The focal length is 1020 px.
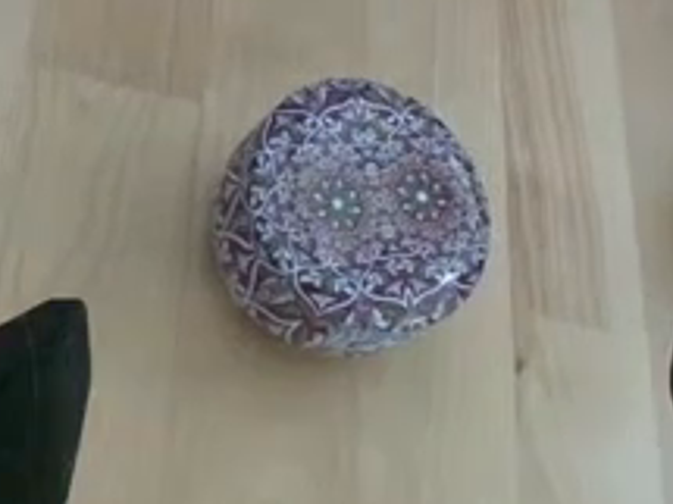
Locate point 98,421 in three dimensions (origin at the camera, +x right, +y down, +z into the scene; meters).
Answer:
(-0.054, 0.038, 0.232)

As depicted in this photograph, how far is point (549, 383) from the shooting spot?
290mm

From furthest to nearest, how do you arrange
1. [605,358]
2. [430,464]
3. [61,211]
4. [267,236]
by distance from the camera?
[605,358], [430,464], [61,211], [267,236]

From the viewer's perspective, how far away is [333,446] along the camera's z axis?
25.5cm

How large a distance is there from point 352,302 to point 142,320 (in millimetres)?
53

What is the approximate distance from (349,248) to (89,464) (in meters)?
0.07

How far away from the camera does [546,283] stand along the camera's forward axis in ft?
0.99

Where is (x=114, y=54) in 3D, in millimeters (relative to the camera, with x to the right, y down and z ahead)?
(-59, -53, 264)

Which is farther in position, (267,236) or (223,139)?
(223,139)

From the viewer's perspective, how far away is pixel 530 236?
305mm

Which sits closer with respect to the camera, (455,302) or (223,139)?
(455,302)

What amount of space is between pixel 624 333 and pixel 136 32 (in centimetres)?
16.7

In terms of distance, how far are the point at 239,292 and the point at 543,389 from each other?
0.324 ft

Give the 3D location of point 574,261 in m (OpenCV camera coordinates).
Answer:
(0.071, 0.002, 0.309)

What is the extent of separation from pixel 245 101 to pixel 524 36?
106 mm

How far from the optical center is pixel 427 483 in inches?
10.37

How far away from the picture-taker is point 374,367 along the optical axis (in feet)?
0.88

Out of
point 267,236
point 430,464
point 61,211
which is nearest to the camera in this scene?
point 267,236

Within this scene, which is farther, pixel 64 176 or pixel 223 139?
pixel 223 139

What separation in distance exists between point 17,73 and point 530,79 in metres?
0.16

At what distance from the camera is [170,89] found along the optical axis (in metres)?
0.27

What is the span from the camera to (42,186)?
0.799 ft

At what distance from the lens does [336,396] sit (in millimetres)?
260
